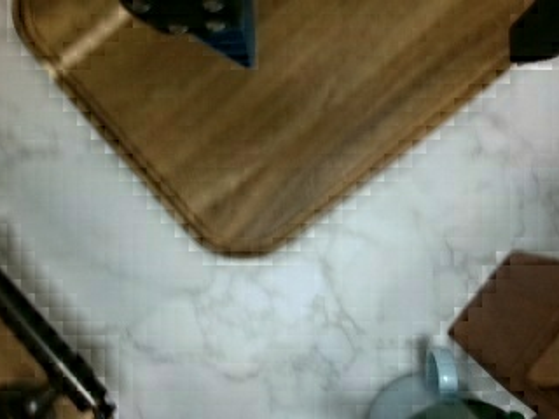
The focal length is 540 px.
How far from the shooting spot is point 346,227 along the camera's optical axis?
17.02 inches

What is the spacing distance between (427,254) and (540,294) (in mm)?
94

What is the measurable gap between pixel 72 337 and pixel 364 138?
11.28 inches

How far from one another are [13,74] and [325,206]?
0.274 meters

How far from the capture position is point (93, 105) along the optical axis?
42.4 centimetres

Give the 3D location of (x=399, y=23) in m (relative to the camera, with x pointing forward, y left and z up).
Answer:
(0.411, -0.091, 0.142)

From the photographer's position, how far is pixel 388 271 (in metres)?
0.433

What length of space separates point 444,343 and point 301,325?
115 mm

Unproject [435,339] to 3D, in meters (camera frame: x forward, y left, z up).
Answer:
(0.435, -0.125, -0.104)

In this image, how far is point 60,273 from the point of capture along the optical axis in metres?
0.443

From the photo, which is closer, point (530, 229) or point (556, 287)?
point (556, 287)

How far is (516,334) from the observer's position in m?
0.353

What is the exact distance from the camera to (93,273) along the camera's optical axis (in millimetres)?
442

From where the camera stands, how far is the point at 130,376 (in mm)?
443

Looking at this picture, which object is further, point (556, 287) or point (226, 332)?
point (226, 332)

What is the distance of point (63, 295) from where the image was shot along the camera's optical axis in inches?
17.46

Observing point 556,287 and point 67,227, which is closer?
point 556,287

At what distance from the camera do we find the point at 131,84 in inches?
16.54

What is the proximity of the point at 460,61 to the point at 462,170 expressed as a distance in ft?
0.272

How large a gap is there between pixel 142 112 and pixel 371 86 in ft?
0.587

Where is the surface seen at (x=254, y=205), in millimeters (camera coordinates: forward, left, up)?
(421, 20, 3)
